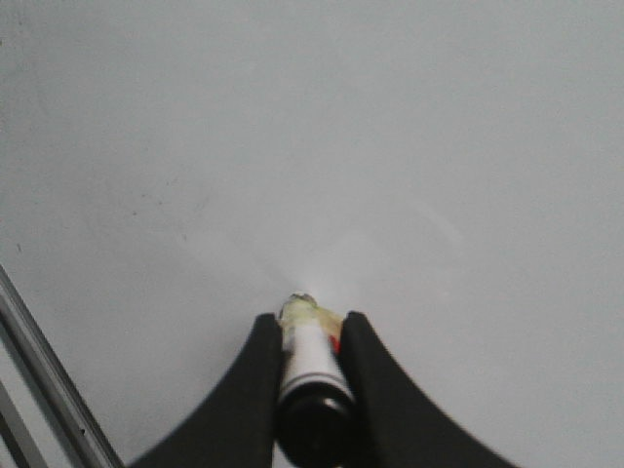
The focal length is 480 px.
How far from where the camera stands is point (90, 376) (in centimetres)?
27.0

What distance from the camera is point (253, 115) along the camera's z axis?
0.694ft

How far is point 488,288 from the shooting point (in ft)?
0.571

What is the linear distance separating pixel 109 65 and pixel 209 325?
0.476ft

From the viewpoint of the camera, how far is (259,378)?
3.33 inches

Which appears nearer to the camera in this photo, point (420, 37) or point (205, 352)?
point (420, 37)

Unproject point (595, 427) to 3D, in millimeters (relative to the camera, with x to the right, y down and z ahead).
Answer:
(94, 68, 161)

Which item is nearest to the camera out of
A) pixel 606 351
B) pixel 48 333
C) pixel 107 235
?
pixel 606 351

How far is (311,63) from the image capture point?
7.82 inches

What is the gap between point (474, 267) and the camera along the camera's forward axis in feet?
0.577

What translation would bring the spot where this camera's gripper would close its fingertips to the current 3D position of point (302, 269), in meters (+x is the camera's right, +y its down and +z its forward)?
(-0.006, -0.012, 0.086)

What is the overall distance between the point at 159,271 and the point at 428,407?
193 mm

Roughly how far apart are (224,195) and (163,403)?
0.113m

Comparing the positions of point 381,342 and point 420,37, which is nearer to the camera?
point 381,342

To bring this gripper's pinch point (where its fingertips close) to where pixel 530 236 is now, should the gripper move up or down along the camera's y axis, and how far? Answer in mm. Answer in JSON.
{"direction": "up", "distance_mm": 27}

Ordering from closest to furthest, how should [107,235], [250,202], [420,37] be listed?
[420,37] → [250,202] → [107,235]

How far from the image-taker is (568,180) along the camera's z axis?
0.164m

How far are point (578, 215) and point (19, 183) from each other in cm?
30.0

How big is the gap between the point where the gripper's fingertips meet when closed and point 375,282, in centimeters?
7.6

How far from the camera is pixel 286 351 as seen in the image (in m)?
0.101

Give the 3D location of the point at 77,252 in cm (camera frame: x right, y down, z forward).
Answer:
(-13.4, 1.6, 27.1)

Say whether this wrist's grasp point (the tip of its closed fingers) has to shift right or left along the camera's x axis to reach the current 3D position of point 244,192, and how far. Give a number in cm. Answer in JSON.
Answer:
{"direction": "left", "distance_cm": 3.3}

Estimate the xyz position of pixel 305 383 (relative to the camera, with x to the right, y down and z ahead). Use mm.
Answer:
(-2, 28, 84)

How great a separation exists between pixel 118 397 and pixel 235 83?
0.583 feet

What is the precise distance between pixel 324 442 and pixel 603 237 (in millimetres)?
128

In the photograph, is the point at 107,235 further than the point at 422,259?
Yes

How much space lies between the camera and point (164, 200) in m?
0.238
